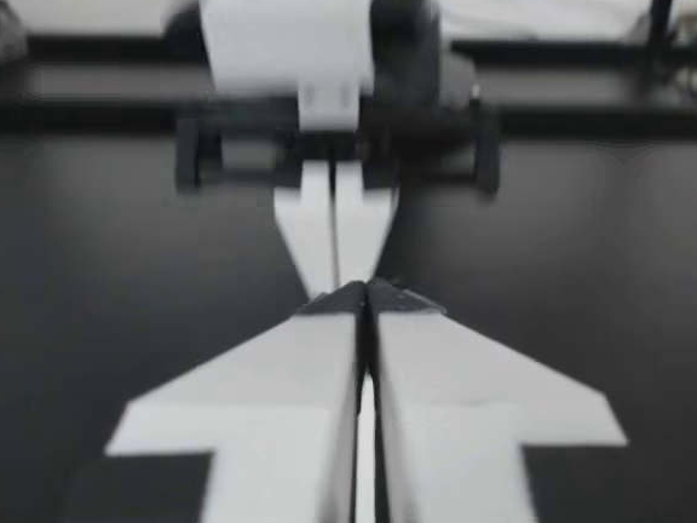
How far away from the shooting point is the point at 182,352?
48.4cm

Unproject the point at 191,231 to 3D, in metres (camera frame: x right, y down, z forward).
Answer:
(-0.118, -0.022, 0.588)

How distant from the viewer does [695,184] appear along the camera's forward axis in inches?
24.71

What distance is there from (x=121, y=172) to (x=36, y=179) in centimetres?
6.9

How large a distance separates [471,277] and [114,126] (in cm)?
38.4

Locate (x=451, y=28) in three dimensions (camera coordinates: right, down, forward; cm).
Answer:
(12.0, -27.1, 89.3)

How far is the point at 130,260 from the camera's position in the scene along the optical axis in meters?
0.561

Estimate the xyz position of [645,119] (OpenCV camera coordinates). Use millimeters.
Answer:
(276, -132, 707)

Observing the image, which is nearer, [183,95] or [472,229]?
[472,229]

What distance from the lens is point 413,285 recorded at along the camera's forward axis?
530 millimetres

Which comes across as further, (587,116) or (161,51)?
(161,51)

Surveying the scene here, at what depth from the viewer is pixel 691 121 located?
704 mm

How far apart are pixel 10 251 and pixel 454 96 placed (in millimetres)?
400

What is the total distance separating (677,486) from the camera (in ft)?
1.295

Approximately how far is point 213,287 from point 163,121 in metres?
0.260

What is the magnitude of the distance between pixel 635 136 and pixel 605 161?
6.1 cm

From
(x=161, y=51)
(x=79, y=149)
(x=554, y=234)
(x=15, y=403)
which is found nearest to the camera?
(x=15, y=403)

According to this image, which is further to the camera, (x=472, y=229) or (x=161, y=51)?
(x=161, y=51)

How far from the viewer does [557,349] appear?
1.565 ft

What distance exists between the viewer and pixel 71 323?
0.508 meters

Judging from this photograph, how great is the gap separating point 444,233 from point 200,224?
186 mm

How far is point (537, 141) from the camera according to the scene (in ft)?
2.266

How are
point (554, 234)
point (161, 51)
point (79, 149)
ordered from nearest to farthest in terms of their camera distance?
point (554, 234) → point (79, 149) → point (161, 51)
